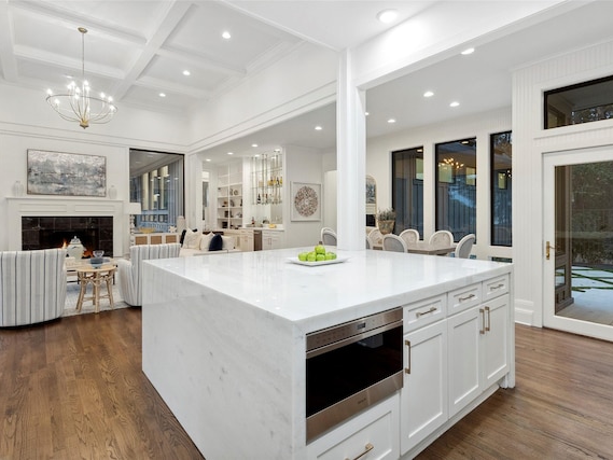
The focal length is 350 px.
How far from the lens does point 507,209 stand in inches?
230

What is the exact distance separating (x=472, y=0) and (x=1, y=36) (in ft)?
20.9

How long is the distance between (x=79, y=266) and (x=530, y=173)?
5843 mm

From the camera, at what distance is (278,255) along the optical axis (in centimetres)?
303

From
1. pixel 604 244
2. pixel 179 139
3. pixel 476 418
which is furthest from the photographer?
pixel 179 139

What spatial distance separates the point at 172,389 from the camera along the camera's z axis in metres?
2.21

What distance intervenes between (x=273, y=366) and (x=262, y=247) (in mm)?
7685

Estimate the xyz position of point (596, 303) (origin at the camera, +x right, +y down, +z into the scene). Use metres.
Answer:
(3.01, 0.76, 3.61)

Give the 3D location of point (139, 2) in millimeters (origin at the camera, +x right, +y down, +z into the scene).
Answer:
(-2147, -2922, 4491)

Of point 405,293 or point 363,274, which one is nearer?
point 405,293

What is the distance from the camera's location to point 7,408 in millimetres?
2265

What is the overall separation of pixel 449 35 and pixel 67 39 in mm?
5831

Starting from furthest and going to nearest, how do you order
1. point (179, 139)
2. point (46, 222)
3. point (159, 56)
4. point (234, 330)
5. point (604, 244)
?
point (179, 139) > point (46, 222) > point (159, 56) > point (604, 244) > point (234, 330)

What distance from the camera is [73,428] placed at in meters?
2.06

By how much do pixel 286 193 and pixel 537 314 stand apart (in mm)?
5498

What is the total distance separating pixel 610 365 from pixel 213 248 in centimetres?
604

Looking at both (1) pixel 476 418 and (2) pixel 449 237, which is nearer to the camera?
(1) pixel 476 418

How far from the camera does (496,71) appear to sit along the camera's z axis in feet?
14.1

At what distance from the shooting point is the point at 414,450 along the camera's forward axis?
1.79 meters

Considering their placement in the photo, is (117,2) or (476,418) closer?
(476,418)

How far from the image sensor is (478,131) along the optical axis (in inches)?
238

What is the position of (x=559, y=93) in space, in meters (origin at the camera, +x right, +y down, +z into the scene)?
(2.81, -1.52, 3.86)

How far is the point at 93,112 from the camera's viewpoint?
800 centimetres
